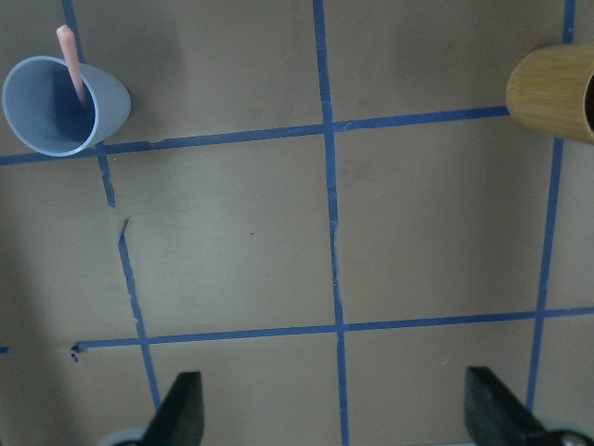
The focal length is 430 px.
Should the end effector go left or right so it's aligned with the tan cup? right
How far ahead of the fingertips is the tan cup, measured along the gripper's pointing direction in inches? Just the number. 8.4
up or down, gripper frame, gripper line to the tan cup, how far
I need it in inches. up: 5.4
